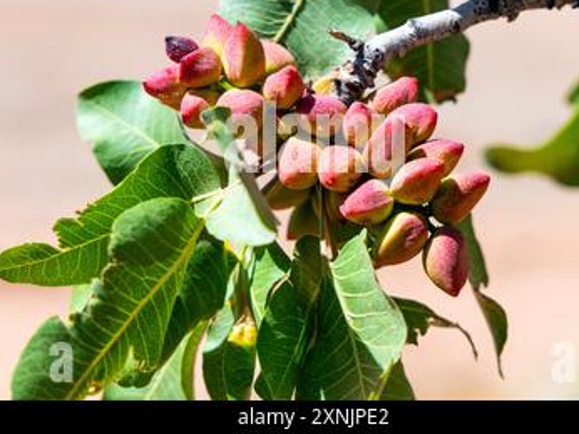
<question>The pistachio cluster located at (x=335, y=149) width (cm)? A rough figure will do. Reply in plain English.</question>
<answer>To fit around the pistachio cluster located at (x=335, y=149), the fingers should spread 6 cm.</answer>
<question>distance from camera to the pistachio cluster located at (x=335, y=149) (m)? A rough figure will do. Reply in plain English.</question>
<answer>The pistachio cluster located at (x=335, y=149) appears at a camera distance of 0.63 m.</answer>
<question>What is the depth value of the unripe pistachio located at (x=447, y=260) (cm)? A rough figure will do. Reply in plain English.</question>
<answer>The unripe pistachio located at (x=447, y=260) lies at roughly 62 cm from the camera.</answer>
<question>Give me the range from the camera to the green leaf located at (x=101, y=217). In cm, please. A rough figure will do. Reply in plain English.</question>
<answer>The estimated depth of the green leaf located at (x=101, y=217) from the camera is 64 cm.</answer>
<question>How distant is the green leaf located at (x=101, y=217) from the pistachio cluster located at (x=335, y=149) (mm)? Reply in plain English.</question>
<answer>Measured in 3D, the distance from the pistachio cluster located at (x=335, y=149) to the green leaf located at (x=101, y=217) is 79 mm.</answer>
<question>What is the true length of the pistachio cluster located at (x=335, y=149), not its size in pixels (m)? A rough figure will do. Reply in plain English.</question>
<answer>The span of the pistachio cluster located at (x=335, y=149) along its longest direction is 0.11 m.</answer>
